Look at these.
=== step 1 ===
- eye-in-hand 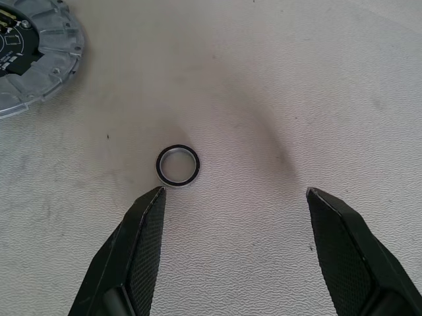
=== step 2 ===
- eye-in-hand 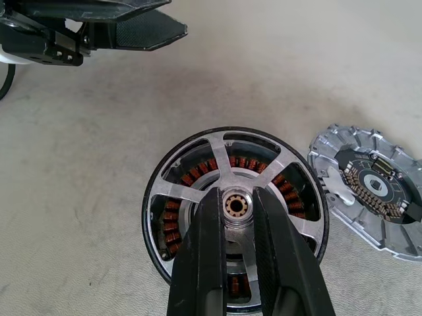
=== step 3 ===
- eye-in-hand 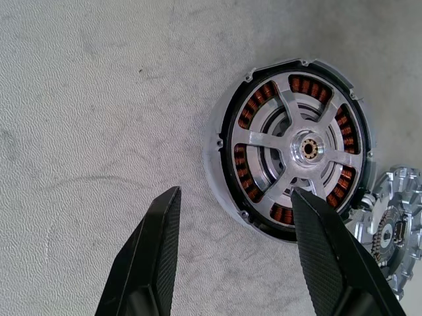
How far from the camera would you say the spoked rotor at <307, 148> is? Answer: 13.2 cm
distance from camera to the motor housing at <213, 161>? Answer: 12.2 cm
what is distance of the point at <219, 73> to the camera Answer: 14.7 cm
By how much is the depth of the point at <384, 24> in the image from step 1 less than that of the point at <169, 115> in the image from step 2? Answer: 6.4 cm
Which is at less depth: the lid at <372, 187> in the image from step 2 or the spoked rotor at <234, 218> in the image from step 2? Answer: The spoked rotor
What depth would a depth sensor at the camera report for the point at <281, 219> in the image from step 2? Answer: 7.8 cm
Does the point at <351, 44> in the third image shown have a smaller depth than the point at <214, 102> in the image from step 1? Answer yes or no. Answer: No
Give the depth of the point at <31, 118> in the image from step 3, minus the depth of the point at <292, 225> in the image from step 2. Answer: 3.9 cm
